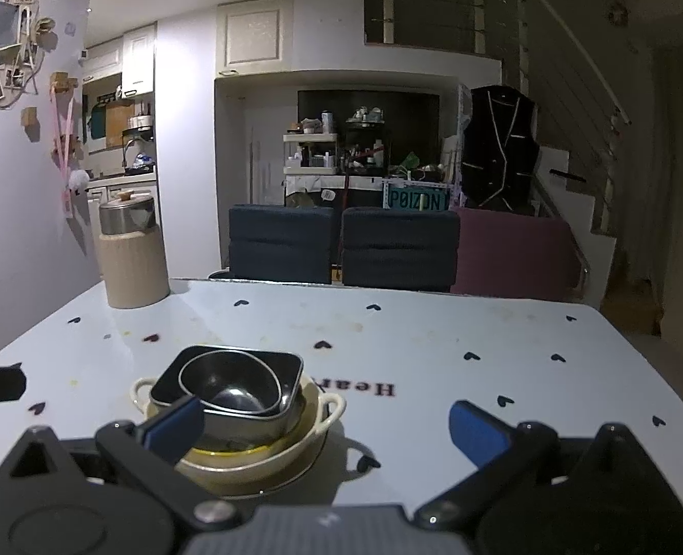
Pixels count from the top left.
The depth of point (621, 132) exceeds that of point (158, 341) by 1.30 m.
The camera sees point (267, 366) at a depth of 0.36 m.
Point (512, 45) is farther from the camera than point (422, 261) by 0.56 m.
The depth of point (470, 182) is 2.06 m.
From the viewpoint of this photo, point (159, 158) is 2.23 m away.
